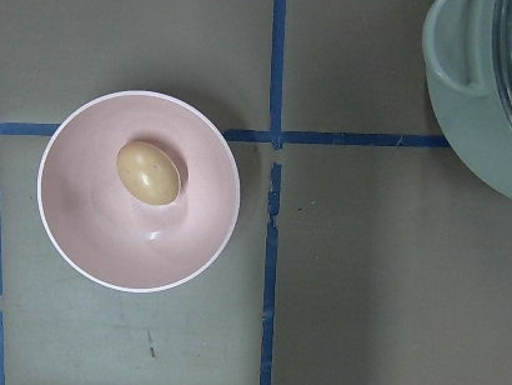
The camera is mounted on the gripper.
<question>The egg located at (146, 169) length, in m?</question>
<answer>0.058 m</answer>
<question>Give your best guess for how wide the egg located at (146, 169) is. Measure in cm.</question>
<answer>4.1 cm</answer>
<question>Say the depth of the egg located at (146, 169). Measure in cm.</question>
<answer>45.0 cm</answer>
